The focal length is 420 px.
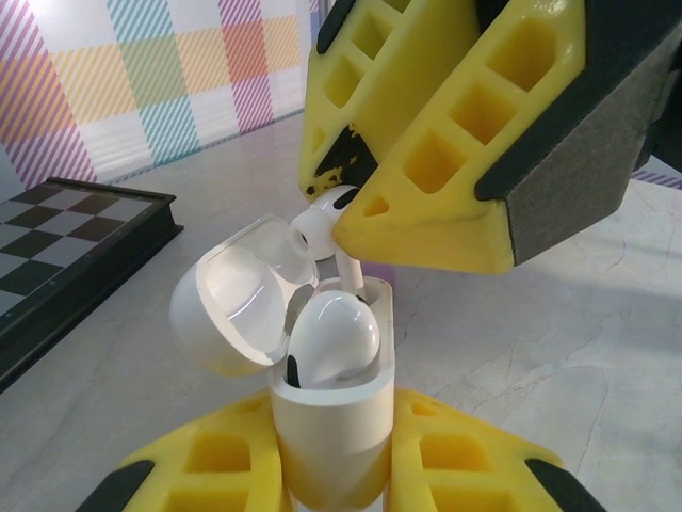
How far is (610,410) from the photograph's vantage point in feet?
0.941

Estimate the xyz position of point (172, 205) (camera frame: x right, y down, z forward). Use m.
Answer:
(-0.208, -0.066, 0.532)

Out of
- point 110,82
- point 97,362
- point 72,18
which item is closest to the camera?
point 97,362

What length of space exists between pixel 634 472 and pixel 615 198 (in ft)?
0.813

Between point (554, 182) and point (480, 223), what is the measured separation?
15 mm

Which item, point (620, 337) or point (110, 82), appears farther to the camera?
point (110, 82)

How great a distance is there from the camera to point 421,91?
0.100 metres

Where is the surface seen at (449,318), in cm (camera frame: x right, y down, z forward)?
(9.9, 5.3, 36.2)

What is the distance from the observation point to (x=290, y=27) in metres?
0.780

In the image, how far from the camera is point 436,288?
39.4 centimetres

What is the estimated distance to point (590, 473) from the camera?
0.828 ft

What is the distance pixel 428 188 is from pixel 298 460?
5.7 cm

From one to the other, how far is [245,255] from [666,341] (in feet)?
1.280

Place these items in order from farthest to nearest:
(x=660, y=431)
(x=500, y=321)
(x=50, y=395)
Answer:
(x=500, y=321) > (x=50, y=395) > (x=660, y=431)

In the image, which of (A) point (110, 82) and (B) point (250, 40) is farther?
(B) point (250, 40)

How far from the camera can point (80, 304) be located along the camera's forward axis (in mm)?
364

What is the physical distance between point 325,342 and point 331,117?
5.6 centimetres

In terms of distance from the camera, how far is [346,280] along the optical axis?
0.103 meters

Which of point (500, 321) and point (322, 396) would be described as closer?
point (322, 396)

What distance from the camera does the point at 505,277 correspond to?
0.406 m

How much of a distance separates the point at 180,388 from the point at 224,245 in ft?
0.880

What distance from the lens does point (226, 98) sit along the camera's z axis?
0.719 meters

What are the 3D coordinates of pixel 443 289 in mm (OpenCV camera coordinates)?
(102, 30, 393)
